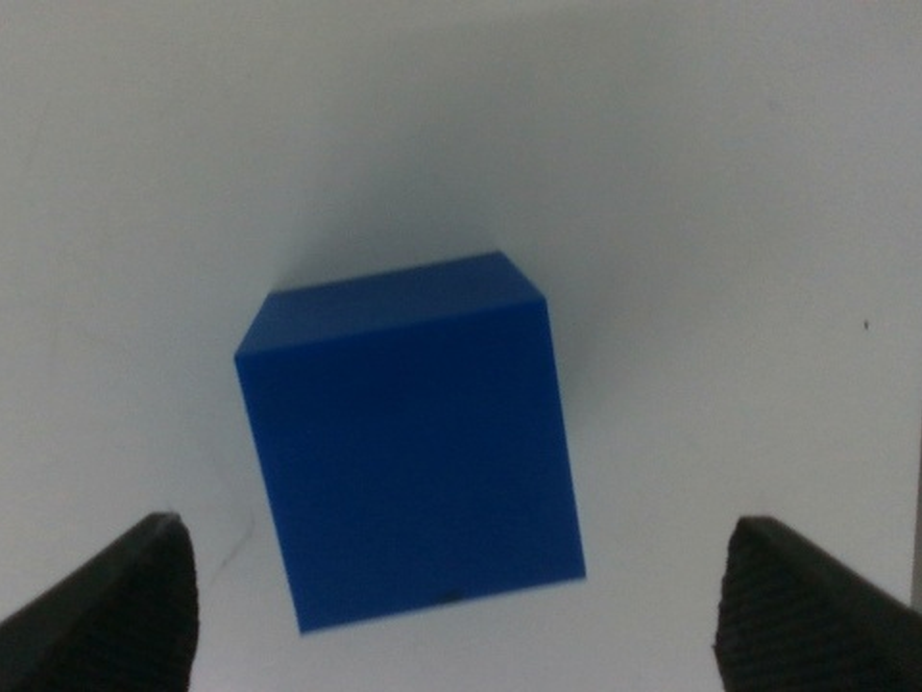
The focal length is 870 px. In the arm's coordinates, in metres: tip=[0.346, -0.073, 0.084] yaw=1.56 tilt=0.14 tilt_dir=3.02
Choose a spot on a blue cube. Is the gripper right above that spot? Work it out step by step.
Blue cube: pixel (396, 364)
Where the gripper would land: (453, 500)
Offset right in the picture ≈ -0.010 m
Offset up in the picture ≈ 0.024 m
Picture right, in the arm's axes = (cos(yaw), sin(yaw)) = (cos(1.56), sin(1.56)) = (0.011, 1.000)
Picture up, in the arm's axes = (-sin(yaw), cos(yaw)) = (-1.000, 0.011)
Move = offset right · picture right + offset up · picture up = -0.010 · (0.011, 1.000) + 0.024 · (-1.000, 0.011) = (-0.024, -0.010) m
New position = tip + move = (0.346, -0.073) + (-0.024, -0.010) = (0.322, -0.083) m
Distance to move = √((-0.024)² + (-0.010)²) = 0.026 m
Lined up (within 0.02 m)? 0.026 ≥ 0.02, so no
